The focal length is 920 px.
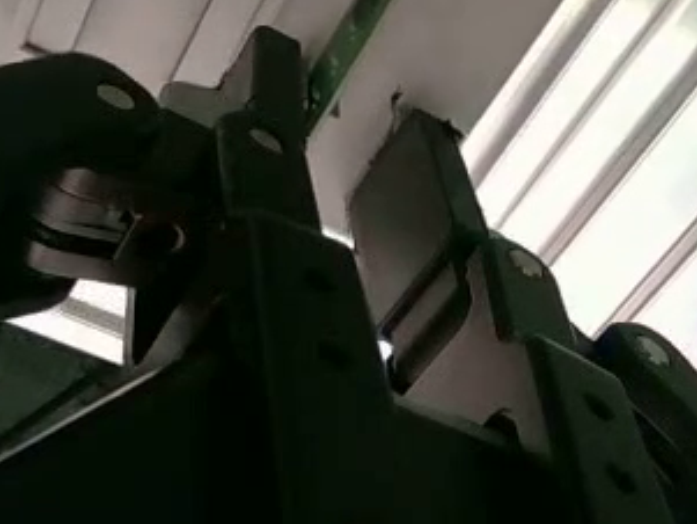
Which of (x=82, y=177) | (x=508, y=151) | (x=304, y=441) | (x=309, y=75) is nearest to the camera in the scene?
(x=304, y=441)

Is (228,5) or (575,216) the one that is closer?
(228,5)

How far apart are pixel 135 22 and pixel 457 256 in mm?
166

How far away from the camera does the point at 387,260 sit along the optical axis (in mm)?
139

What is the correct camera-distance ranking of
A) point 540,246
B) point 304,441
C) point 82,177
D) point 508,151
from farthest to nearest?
point 540,246 → point 508,151 → point 82,177 → point 304,441

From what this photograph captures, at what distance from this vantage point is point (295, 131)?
0.122 meters

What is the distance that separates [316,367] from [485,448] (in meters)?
0.022

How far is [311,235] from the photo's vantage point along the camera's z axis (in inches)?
3.79

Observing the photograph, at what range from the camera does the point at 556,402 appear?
9.5 centimetres

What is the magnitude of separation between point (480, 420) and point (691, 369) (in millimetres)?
36

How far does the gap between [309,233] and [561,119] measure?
21.5 cm

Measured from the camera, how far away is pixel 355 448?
0.074m

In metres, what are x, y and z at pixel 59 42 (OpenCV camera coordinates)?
(-0.083, -0.063, 0.253)

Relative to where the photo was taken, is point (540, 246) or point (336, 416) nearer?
point (336, 416)

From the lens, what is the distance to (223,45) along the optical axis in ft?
0.836

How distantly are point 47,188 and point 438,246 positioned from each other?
0.054m

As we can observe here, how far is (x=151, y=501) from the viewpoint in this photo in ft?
0.229

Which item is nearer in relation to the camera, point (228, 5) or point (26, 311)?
point (26, 311)

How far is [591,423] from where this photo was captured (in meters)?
0.094

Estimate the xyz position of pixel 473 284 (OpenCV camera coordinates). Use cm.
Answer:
(1.6, 0.3, 12.1)

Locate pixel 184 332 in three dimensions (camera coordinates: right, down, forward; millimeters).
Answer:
(-18, 8, 99)

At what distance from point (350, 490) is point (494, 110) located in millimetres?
235

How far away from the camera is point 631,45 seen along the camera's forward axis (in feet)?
0.917
